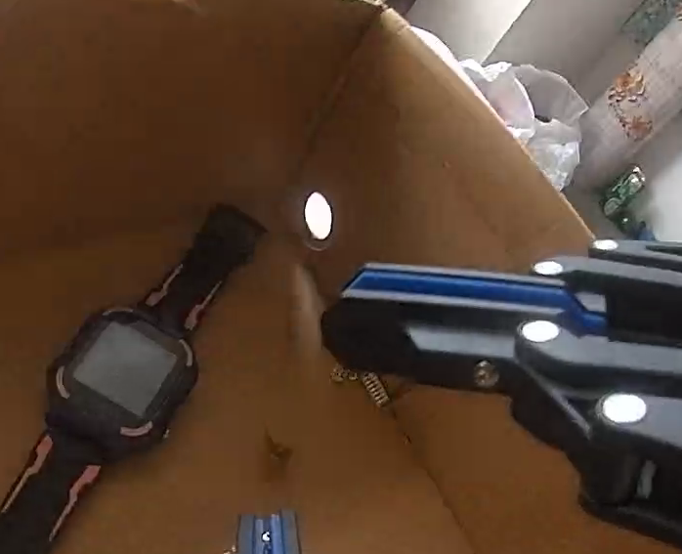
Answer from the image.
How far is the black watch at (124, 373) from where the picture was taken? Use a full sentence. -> The depth at the black watch at (124, 373) is 0.176 m.
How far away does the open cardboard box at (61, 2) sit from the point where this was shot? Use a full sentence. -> Looking through the camera, the open cardboard box at (61, 2) is about 0.137 m away.
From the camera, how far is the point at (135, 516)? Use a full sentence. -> Relative to the camera, the point at (135, 516) sits at a depth of 0.165 m.
